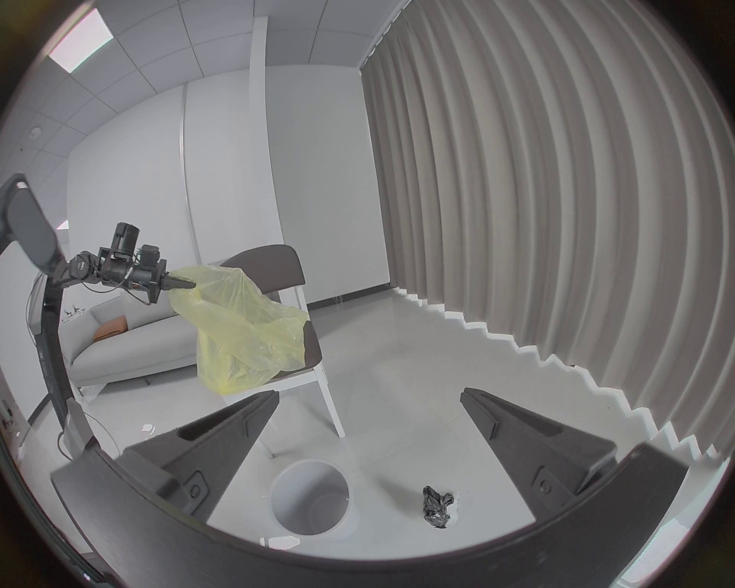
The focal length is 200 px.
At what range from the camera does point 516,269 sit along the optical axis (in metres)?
1.017

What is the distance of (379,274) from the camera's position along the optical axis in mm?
2489

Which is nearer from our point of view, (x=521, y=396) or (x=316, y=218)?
(x=521, y=396)

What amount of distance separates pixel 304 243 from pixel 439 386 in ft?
6.113

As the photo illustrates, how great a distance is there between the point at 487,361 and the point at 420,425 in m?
0.603

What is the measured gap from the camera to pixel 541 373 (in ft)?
2.742

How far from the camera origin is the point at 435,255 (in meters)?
1.672

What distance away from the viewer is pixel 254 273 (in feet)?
2.655

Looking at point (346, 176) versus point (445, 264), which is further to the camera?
point (346, 176)

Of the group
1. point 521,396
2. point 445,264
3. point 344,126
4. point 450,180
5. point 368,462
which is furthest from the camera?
point 344,126

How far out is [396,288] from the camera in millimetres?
2542

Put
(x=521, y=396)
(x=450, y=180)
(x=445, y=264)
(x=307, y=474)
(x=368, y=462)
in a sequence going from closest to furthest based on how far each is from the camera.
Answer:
(x=307, y=474) < (x=368, y=462) < (x=521, y=396) < (x=450, y=180) < (x=445, y=264)

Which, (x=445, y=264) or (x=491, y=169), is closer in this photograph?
(x=491, y=169)

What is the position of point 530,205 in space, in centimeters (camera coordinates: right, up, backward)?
(83.9, 46.4, -79.2)

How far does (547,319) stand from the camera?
0.849 meters

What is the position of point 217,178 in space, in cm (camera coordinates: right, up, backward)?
(-113.4, 88.4, -113.5)

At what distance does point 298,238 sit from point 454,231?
155.5 cm

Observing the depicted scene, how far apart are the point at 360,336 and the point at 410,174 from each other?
152.7 cm

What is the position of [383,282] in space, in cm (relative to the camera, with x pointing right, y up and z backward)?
(20.3, 17.0, -253.0)

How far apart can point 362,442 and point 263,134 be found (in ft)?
6.479

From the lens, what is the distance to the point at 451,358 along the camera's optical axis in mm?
1168

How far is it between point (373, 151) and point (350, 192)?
25.13 inches

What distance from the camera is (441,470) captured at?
1.790 ft
